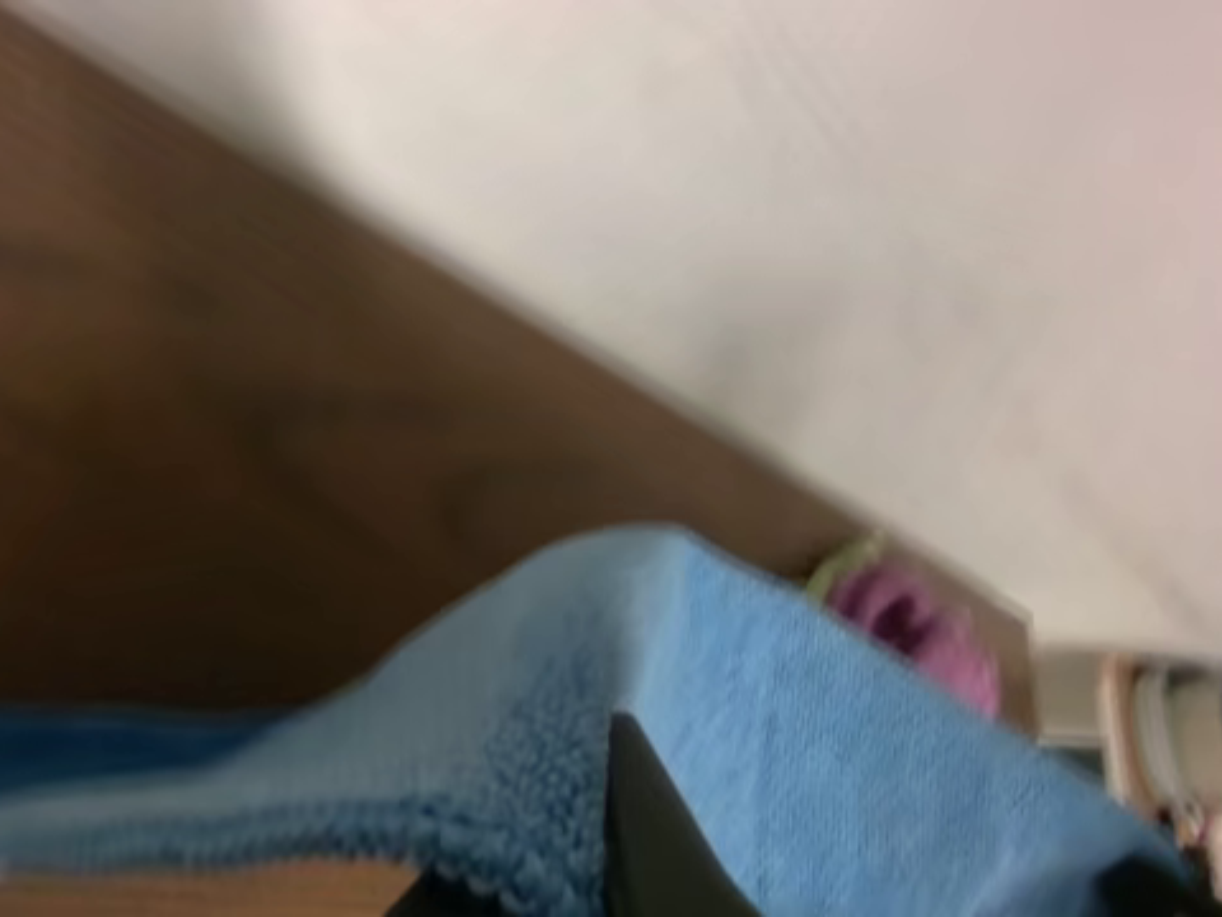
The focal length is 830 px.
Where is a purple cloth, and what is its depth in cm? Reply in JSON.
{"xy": [882, 599], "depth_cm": 51.4}
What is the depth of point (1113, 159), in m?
0.35
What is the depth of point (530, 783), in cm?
7.6
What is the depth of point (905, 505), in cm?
68.1
